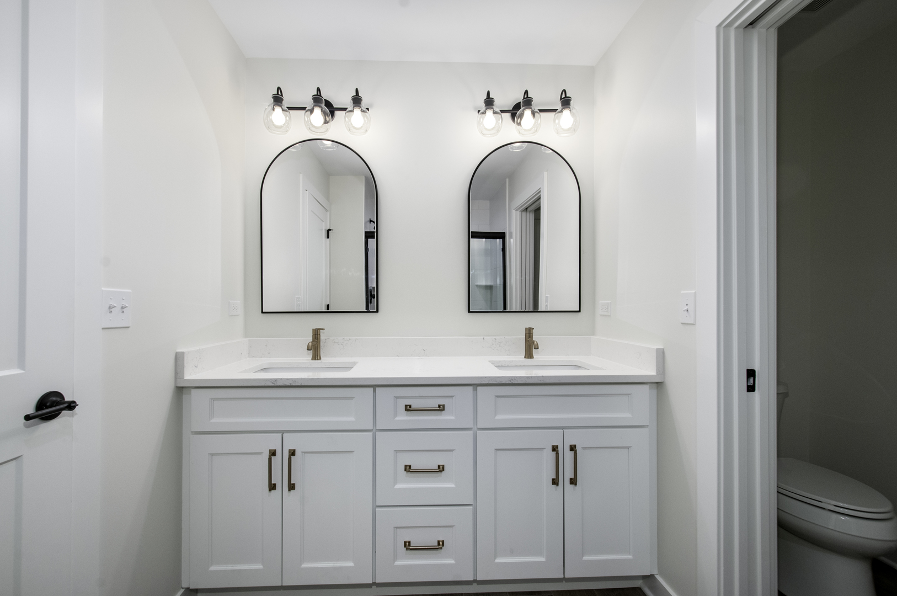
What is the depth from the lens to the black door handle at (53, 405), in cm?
86.2
